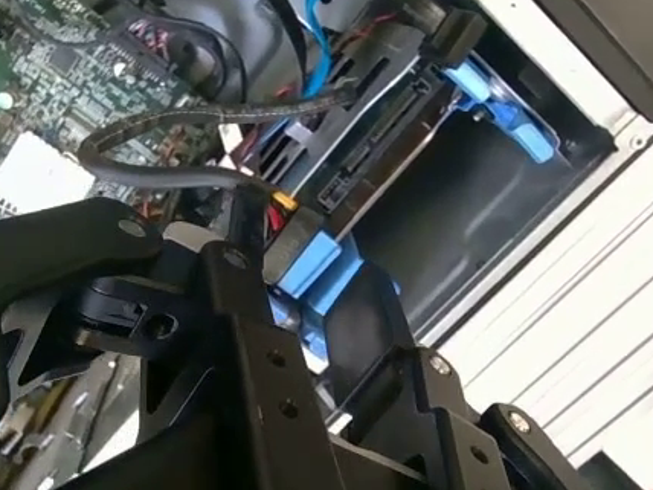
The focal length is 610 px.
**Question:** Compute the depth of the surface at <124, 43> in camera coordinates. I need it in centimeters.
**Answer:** That's 30.7 cm.

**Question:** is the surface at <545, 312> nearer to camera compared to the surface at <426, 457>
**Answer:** no

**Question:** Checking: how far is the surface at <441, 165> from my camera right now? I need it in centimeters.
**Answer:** The depth is 30.5 cm.

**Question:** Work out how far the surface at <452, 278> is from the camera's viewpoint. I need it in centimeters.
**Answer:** 23.5 cm or so.

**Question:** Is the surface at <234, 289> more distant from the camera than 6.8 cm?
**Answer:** yes

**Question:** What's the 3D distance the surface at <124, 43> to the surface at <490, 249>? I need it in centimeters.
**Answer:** They're about 21.0 cm apart.

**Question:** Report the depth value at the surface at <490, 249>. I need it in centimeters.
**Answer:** The depth is 22.7 cm.

